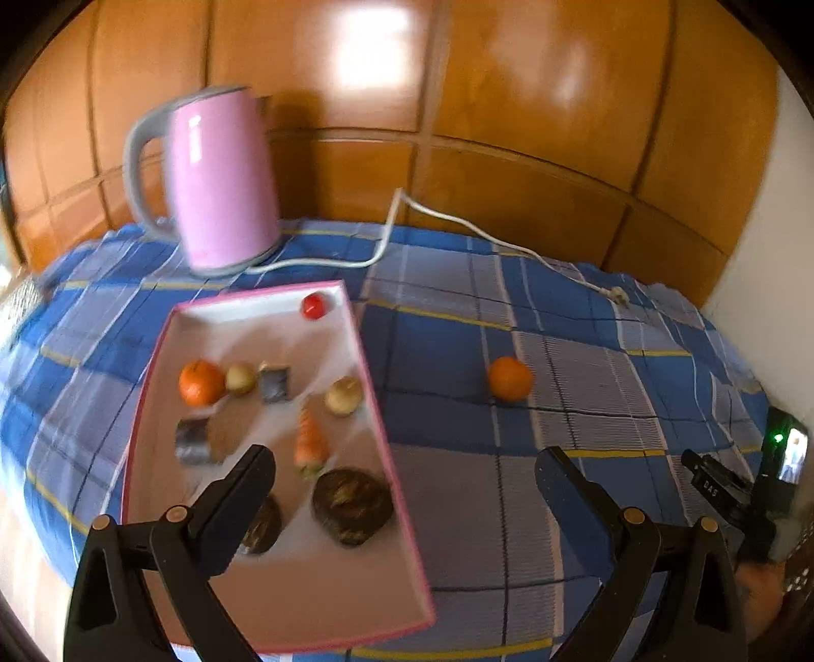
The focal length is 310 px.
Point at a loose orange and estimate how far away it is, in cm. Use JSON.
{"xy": [510, 378], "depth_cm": 25.0}
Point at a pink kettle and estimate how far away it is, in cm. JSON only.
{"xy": [218, 178], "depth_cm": 26.8}
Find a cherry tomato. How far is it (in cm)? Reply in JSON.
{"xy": [312, 305], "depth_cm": 29.2}
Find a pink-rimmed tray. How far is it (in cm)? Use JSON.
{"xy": [374, 407], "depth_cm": 20.7}
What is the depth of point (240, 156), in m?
0.269
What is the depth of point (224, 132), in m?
0.238
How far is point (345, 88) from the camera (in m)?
0.336
